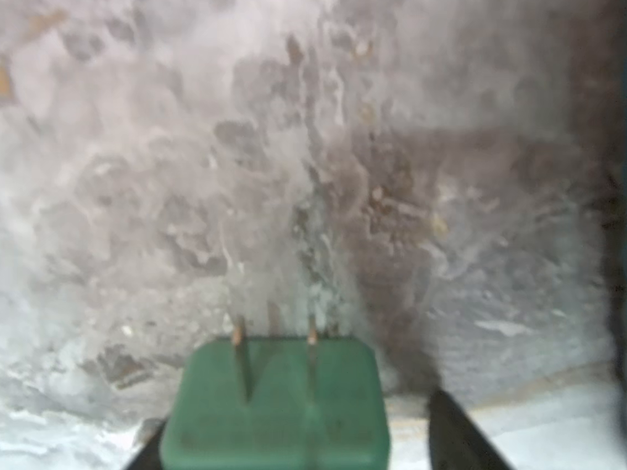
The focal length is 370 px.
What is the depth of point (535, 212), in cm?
7.0
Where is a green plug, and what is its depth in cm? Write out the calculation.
Location: (277, 432)
Edge pixels: (167, 424), (386, 424)
Size in pixels = 386 − 167 = 219 px
Physical size ≈ 4.1 cm
Depth = focal length × physical size / size in pixels = 370 × 4.1 / 219 = 6.9 cm
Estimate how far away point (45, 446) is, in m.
0.098
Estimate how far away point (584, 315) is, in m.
0.082
